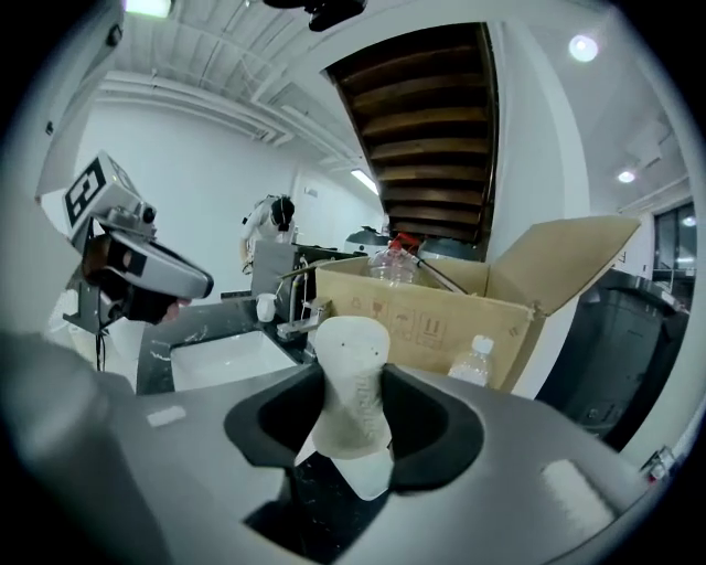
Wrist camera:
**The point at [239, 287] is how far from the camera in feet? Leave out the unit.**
6.8

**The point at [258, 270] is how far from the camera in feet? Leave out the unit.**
3.3

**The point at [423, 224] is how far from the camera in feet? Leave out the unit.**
6.8

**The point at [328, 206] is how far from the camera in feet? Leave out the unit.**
9.7

